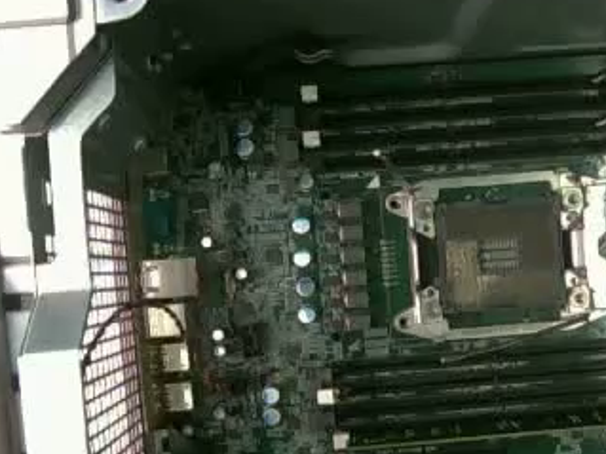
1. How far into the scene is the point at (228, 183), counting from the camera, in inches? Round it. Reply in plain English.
Looking through the camera, the point at (228, 183) is about 14in away.
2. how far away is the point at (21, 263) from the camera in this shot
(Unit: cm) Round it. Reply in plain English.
Measured from the camera, the point at (21, 263) is 38cm away.
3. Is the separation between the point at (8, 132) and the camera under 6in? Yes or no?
No
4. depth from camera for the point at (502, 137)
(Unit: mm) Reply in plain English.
Seen from the camera, the point at (502, 137) lies at a depth of 351mm.
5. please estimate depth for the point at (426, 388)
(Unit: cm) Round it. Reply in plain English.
The range from the camera to the point at (426, 388) is 34cm.
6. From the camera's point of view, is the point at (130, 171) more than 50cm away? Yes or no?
No
